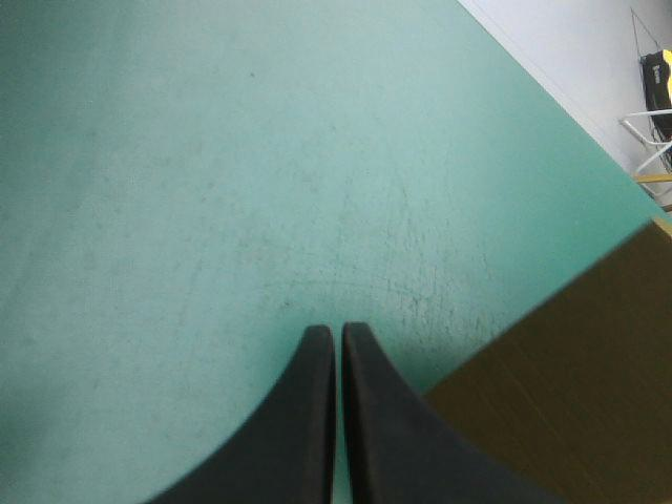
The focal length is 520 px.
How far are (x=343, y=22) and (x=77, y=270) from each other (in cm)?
28.2

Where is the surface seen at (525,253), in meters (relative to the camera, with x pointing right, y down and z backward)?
(0.180, 0.026, -0.486)

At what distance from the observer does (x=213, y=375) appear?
25.1cm

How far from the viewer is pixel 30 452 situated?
0.20 m

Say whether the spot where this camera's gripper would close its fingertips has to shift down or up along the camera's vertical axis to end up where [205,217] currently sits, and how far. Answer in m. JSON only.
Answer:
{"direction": "up", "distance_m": 0.036}

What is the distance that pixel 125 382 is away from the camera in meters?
0.23

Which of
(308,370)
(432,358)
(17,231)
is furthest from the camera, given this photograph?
(432,358)

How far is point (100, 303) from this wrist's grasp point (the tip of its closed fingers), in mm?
149

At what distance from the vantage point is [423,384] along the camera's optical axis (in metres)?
0.34

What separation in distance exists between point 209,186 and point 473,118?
30.9 cm

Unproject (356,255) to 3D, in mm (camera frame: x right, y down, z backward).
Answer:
(16, 19, -340)

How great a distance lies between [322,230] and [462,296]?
14.0 centimetres

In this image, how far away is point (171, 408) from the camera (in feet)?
0.77

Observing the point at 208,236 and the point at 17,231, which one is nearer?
the point at 17,231

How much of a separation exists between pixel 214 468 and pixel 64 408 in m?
0.17

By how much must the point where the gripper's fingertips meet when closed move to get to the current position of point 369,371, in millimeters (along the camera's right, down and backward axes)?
(5, -6, 27)

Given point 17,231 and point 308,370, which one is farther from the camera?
point 17,231

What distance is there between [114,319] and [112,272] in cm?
2.1

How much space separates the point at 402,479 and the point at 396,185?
33.7 cm

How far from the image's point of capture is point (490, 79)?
21.71 inches

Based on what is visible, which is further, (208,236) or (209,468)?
(208,236)

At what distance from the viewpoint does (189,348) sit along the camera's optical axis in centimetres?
24.8

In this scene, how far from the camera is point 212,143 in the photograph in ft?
0.96

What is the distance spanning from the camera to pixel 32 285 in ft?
0.70

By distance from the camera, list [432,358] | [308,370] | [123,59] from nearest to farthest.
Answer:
[308,370]
[123,59]
[432,358]

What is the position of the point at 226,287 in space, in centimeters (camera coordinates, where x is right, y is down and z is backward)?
(-5.5, 3.2, -27.0)

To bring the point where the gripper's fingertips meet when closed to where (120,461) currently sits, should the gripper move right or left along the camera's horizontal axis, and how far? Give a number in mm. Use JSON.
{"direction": "left", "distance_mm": 88}
